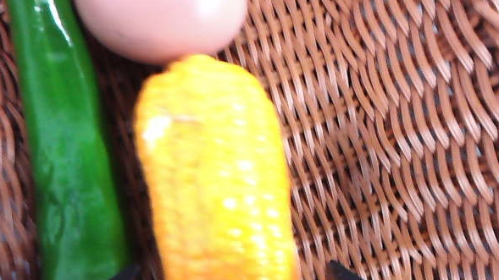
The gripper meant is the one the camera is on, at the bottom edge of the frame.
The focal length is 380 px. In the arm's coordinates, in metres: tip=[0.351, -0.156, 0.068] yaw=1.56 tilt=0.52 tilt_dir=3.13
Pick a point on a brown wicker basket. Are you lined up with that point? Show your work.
Brown wicker basket: pixel (378, 70)
Spot straight below the gripper: (238, 272)
Offset right in the picture ~ 0.058 m
Offset up in the picture ~ 0.079 m
Picture right, in the arm's axes = (cos(yaw), sin(yaw)) = (cos(1.56), sin(1.56)) = (0.011, 1.000)
Picture up, in the arm's axes = (-sin(yaw), cos(yaw)) = (-1.000, 0.011)
Move = offset right * picture right + offset up * picture up = 0.058 * (0.011, 1.000) + 0.079 * (-1.000, 0.011) = (-0.078, 0.059) m
New position = tip + move = (0.351, -0.156) + (-0.078, 0.059) = (0.273, -0.097) m
Distance to move = sqrt((-0.078)**2 + 0.059**2) = 0.098 m
Lined up (within 0.02 m)? 0.098 >= 0.02, so no
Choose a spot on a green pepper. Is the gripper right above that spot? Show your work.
Green pepper: pixel (86, 247)
Spot straight below the gripper: (238, 272)
Offset right in the picture ~ -0.050 m
Offset up in the picture ~ 0.008 m
Picture right, in the arm's axes = (cos(yaw), sin(yaw)) = (cos(1.56), sin(1.56)) = (0.011, 1.000)
Picture up, in the arm's axes = (-sin(yaw), cos(yaw)) = (-1.000, 0.011)
Move = offset right * picture right + offset up * picture up = -0.050 * (0.011, 1.000) + 0.008 * (-1.000, 0.011) = (-0.009, -0.050) m
New position = tip + move = (0.351, -0.156) + (-0.009, -0.050) = (0.342, -0.206) m
Distance to move = sqrt((-0.009)**2 + (-0.050)**2) = 0.051 m
Lined up (within 0.02 m)? 0.051 >= 0.02, so no
